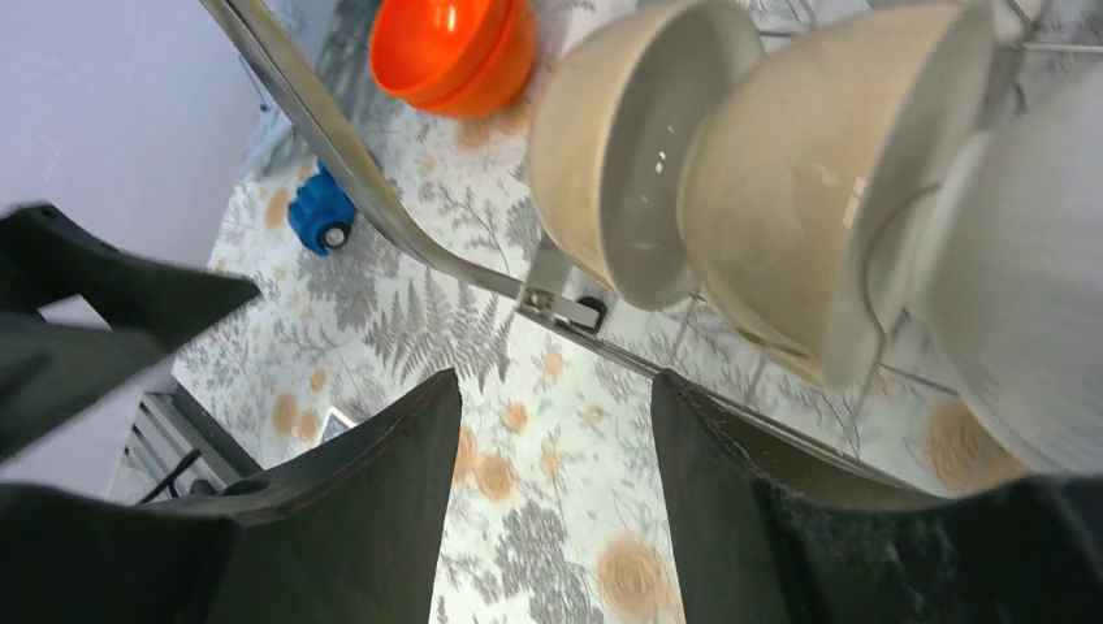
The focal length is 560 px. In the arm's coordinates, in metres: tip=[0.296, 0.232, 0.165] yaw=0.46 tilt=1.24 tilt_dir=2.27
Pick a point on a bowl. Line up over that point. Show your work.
Bowl: pixel (435, 35)
Spot straight below the gripper: (744, 430)
Offset right in the image ≈ -0.161 m
Offset up in the image ≈ 0.270 m
Image right, in the arm's axes = (cos(yaw), sin(yaw)) = (cos(0.46), sin(0.46)) = (0.896, 0.444)
Image up, in the arm's axes = (-sin(yaw), cos(yaw)) = (-0.444, 0.896)
Move = offset right × image right + offset up × image up = -0.161 × (0.896, 0.444) + 0.270 × (-0.444, 0.896) = (-0.264, 0.170) m
Goal = tip + move = (0.296, 0.232) + (-0.264, 0.170) = (0.032, 0.402) m
Length of the move = √((-0.264)² + 0.170²) = 0.314 m
Lined up before moving (within 0.02 m)? 0.314 ≥ 0.02, so no
